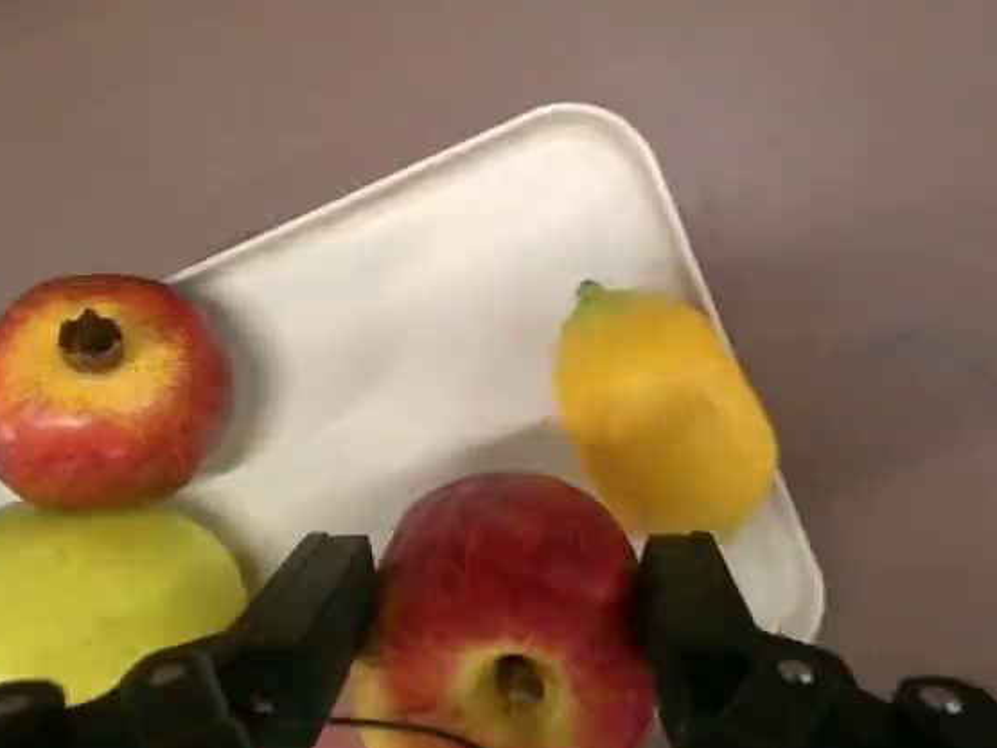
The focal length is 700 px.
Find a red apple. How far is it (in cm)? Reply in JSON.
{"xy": [500, 608], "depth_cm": 12.3}
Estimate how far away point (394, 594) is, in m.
0.13
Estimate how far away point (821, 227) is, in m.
0.25
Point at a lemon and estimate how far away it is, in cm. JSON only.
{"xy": [663, 407], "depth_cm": 19.6}
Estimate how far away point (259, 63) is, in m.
0.26
